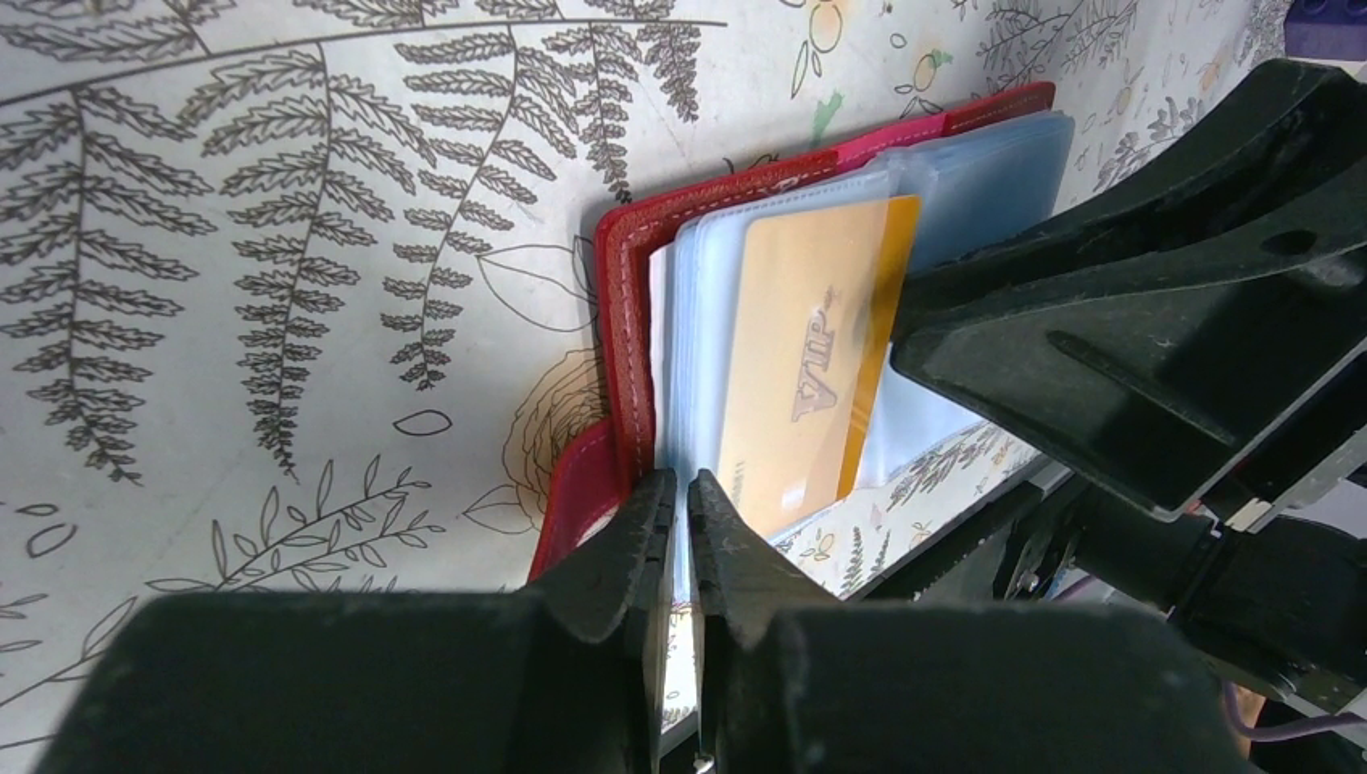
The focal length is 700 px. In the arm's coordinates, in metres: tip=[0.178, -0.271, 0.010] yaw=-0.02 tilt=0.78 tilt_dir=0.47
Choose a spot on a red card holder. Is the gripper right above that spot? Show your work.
Red card holder: pixel (605, 463)
Where the gripper would land: (658, 468)
Error right in the image ≈ -0.016 m
Error up in the image ≈ 0.012 m
Image right, in the arm's axes = (cos(yaw), sin(yaw)) = (cos(-0.02), sin(-0.02)) = (1.000, -0.020)
Image up, in the arm's axes = (-sin(yaw), cos(yaw)) = (0.020, 1.000)
Move = error right · image right + error up · image up = -0.016 · (1.000, -0.020) + 0.012 · (0.020, 1.000) = (-0.016, 0.012) m
New position = tip + move = (0.178, -0.271) + (-0.016, 0.012) = (0.162, -0.259) m
Distance to move = √((-0.016)² + 0.012²) = 0.02000 m
Lined up (within 0.02 m)? 0.02000 ≥ 0.02, so no
